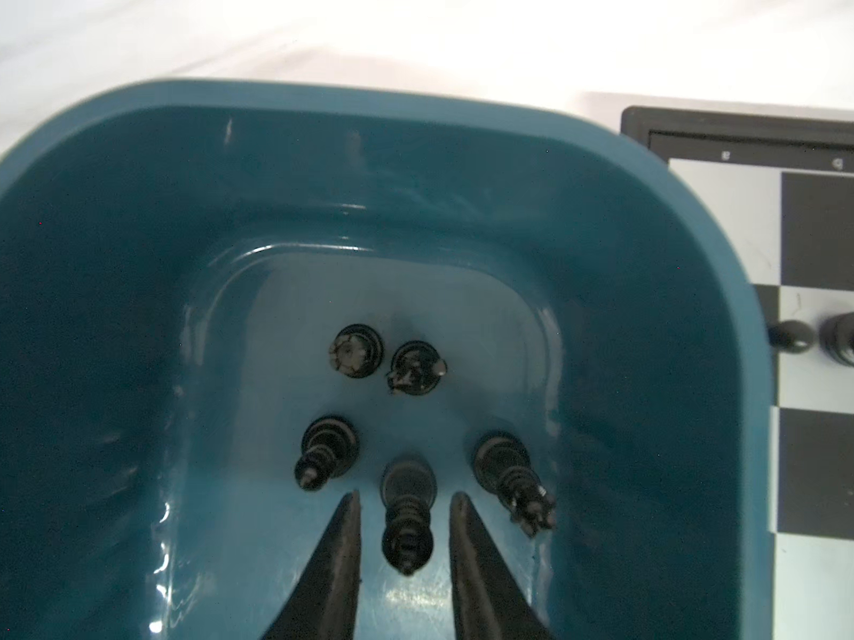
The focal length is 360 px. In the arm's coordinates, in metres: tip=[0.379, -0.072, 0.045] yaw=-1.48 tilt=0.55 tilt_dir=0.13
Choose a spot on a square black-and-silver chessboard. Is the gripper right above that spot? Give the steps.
Square black-and-silver chessboard: at (811, 190)
Going straight down, the gripper lands at: (404, 480)
Gap right in the picture ≈ 0.131 m
Gap up in the picture ≈ 0.089 m
Picture right, in the arm's axes = (cos(yaw), sin(yaw)) = (cos(-1.48), sin(-1.48)) = (0.091, -0.996)
Picture up, in the arm's axes = (-sin(yaw), cos(yaw)) = (0.996, 0.091)
Move = gap right * picture right + gap up * picture up = 0.131 * (0.091, -0.996) + 0.089 * (0.996, 0.091) = (0.101, -0.122) m
Goal = tip + move = (0.379, -0.072) + (0.101, -0.122) = (0.480, -0.194) m
Length of the move = sqrt(0.101^2 + (-0.122)^2) = 0.158 m
Lined up (within 0.02 m)? 0.158 >= 0.02, so no
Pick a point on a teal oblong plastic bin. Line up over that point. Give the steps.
Teal oblong plastic bin: at (203, 221)
Going straight down, the gripper lands at: (404, 480)
Gap right in the picture ≈ -0.061 m
Gap up in the picture ≈ 0.078 m
Picture right, in the arm's axes = (cos(yaw), sin(yaw)) = (cos(-1.48), sin(-1.48)) = (0.091, -0.996)
Picture up, in the arm's axes = (-sin(yaw), cos(yaw)) = (0.996, 0.091)
Move = gap right * picture right + gap up * picture up = -0.061 * (0.091, -0.996) + 0.078 * (0.996, 0.091) = (0.072, 0.068) m
Goal = tip + move = (0.379, -0.072) + (0.072, 0.068) = (0.451, -0.004) m
Length of the move = sqrt(0.072^2 + 0.068^2) = 0.099 m
Lined up already (within 0.02 m)? 0.099 >= 0.02, so no
